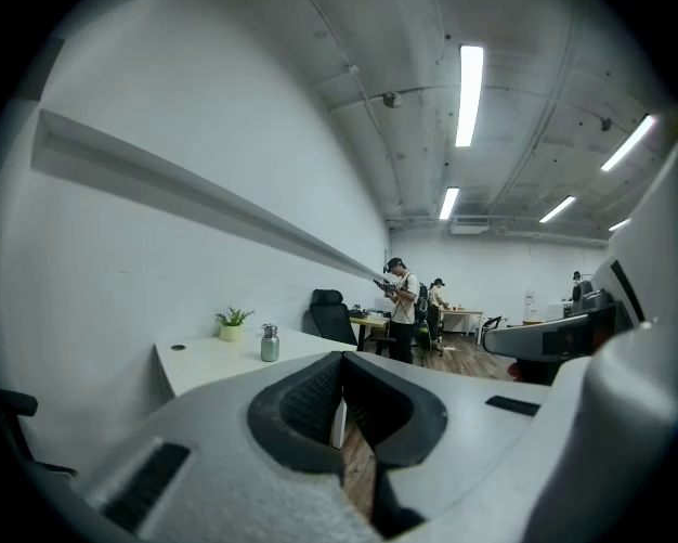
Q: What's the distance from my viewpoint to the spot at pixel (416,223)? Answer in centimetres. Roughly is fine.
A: I'd estimate 411 centimetres.
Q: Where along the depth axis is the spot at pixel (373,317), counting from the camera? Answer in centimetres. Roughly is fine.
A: It's roughly 217 centimetres from the lens.
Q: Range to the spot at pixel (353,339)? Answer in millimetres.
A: I'd say 1558 millimetres.
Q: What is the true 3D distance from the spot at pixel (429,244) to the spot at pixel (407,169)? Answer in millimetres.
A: I get 2319 millimetres.
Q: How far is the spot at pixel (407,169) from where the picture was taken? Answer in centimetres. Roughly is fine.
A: I'd estimate 241 centimetres.
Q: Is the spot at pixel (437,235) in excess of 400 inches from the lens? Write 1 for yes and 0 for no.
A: 0
